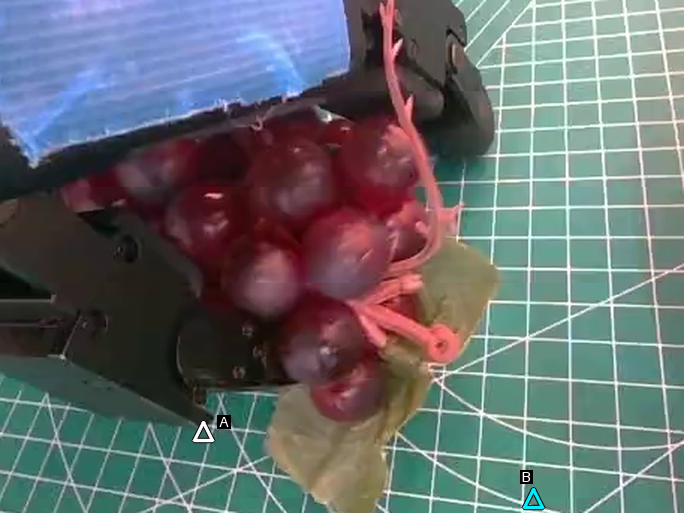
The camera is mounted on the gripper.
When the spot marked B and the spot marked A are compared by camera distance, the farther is the spot marked A.
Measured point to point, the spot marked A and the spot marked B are 81 millimeters apart.
